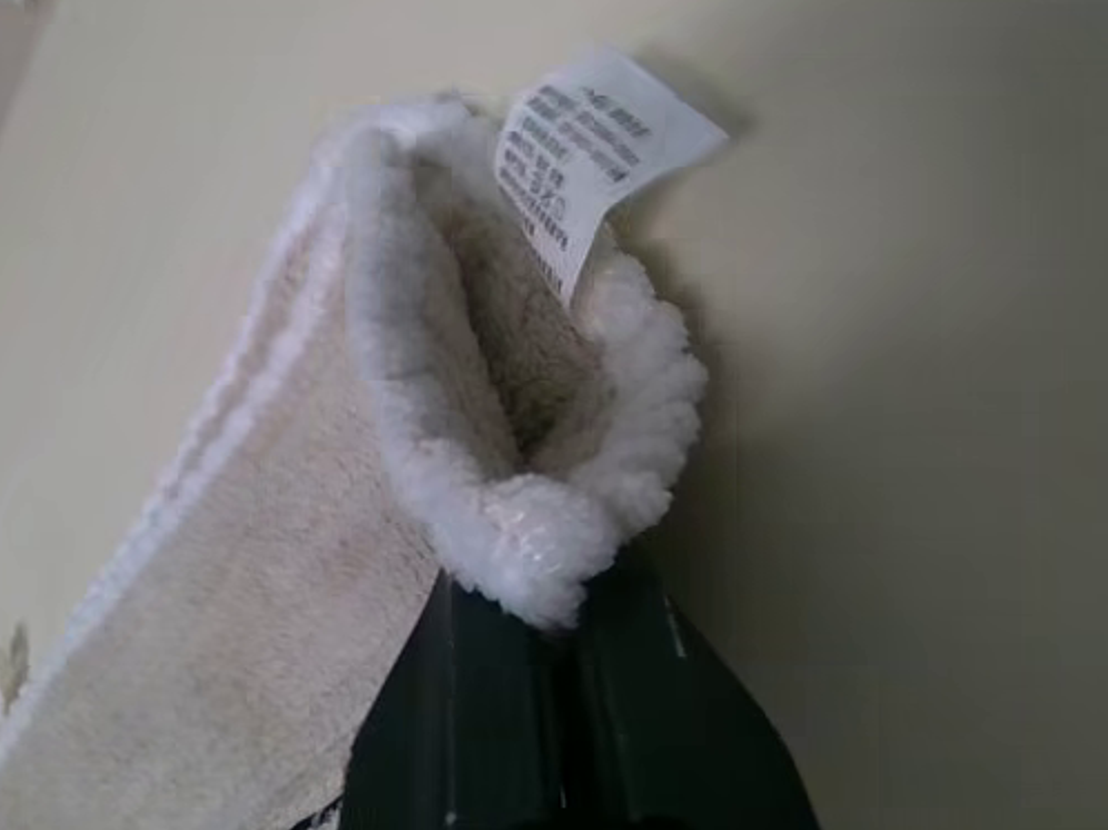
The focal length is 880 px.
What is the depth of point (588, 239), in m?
0.10
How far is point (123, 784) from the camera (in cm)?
16.9
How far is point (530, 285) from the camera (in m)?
0.11
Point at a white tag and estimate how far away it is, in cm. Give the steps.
Pixel: (597, 150)
Edges: (519, 223), (660, 81)
Span in the image = √((660 − 519)² + (223 − 81)²) = 200 px
Actual span ≈ 2.2 cm
Depth = focal length × actual span ÷ span in the image = 880 × 2.2 ÷ 200 = 9.7 cm
